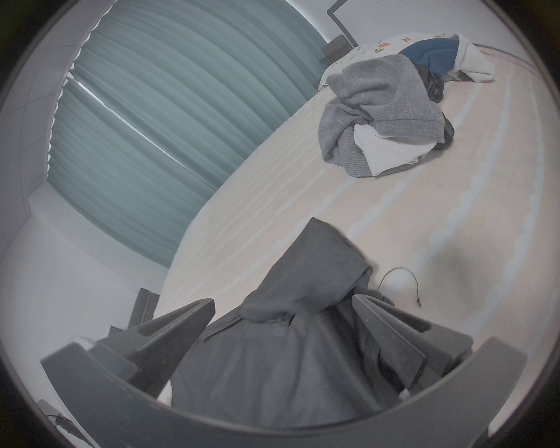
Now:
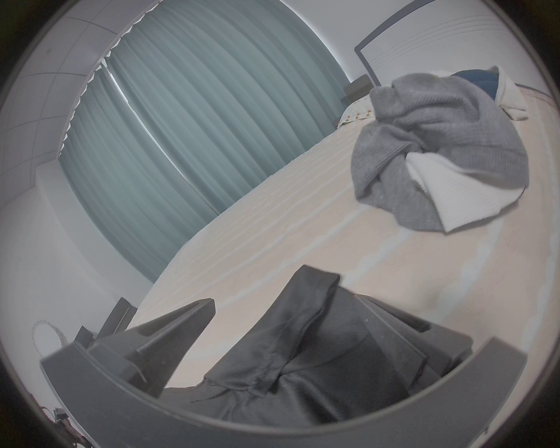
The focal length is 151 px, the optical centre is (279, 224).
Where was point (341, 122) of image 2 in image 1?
[321, 85]
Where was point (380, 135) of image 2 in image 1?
[334, 113]
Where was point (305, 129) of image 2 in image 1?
[287, 95]
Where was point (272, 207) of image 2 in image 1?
[266, 175]
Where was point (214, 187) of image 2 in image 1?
[208, 166]
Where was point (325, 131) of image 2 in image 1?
[307, 94]
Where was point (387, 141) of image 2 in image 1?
[339, 118]
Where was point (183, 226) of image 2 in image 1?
[186, 208]
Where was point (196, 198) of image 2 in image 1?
[193, 179]
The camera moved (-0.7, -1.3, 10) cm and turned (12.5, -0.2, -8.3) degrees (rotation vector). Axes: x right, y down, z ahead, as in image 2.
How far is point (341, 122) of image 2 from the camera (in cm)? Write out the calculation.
Match in image 1: (321, 85)
Lens distortion: too large to triangulate
Depth by eye ≈ 81.7 cm
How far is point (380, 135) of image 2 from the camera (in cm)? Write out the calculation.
Match in image 1: (334, 113)
Lens distortion: too large to triangulate
Depth by eye ≈ 15.5 cm
